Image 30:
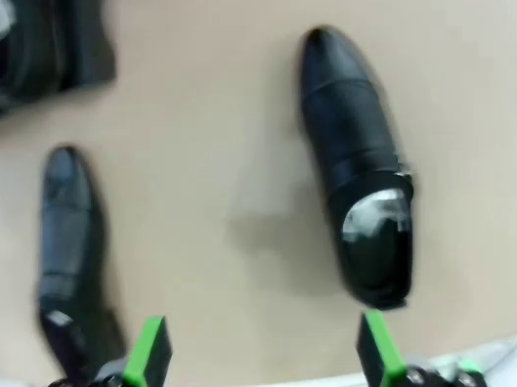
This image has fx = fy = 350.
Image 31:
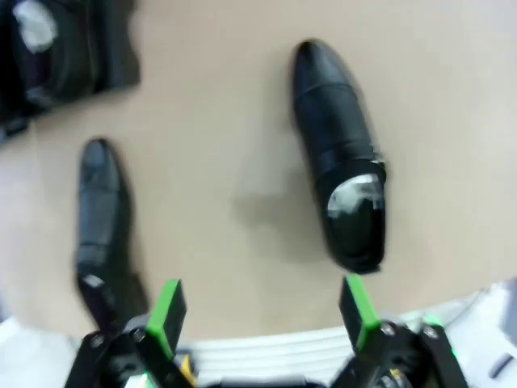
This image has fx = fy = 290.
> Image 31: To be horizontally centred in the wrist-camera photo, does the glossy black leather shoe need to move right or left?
left
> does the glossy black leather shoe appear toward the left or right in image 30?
right
